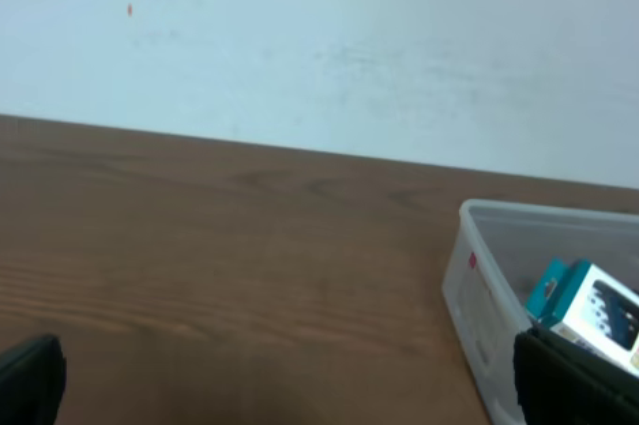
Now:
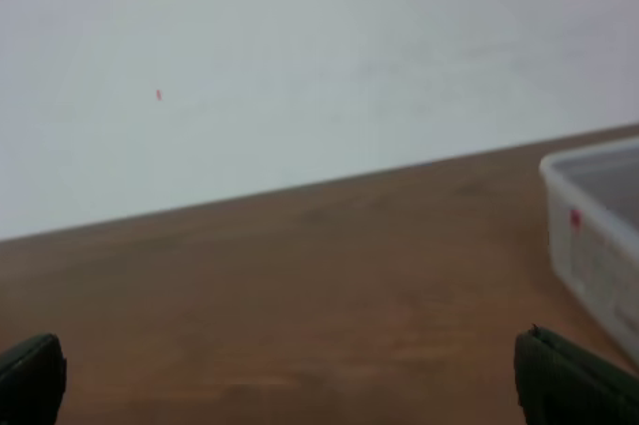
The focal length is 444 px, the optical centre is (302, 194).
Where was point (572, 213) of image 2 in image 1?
[472, 255]
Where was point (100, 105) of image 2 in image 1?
[64, 1]
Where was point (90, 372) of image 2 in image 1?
[1, 278]
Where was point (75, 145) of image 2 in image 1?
[25, 33]
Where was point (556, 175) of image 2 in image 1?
[469, 219]
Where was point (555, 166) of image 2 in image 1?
[471, 211]
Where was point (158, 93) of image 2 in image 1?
[131, 10]
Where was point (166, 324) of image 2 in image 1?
[88, 249]
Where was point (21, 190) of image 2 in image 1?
out of view
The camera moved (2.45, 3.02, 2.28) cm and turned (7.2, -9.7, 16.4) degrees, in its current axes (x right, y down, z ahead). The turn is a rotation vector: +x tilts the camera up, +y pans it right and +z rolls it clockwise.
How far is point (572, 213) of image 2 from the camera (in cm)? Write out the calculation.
Same point in image 1: (472, 255)
Lens distortion: small
With the camera's turn undone = (472, 255) rotated by (-7.2, 9.7, -16.4) degrees = (589, 252)
Shift in y = 252 - 213 = 39 px
Pixels from centre = 252 - 194 = 58 px
Depth = (focal length * move down - pixels from centre * move ahead) / shift = (444 * 3.02 - 58 * 2.28) / 39 = (1340.88 - 132.24) / 39 = 1208.64 / 39 = 31.0 cm
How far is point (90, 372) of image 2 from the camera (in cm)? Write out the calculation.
Same point in image 1: (1, 278)
Lens distortion: small
With the camera's turn undone = (1, 278) rotated by (-7.2, 9.7, -16.4) degrees = (130, 395)
Shift in x = 130 - 90 = 40 px
Pixels from centre = 130 - 302 = -172 px
Depth = (focal length * move right - pixels from centre * move ahead) / shift = (444 * 2.45 - (-172) * 2.28) / 40 = (1087.8 - (-392.16)) / 40 = 1479.96 / 40 = 37.0 cm
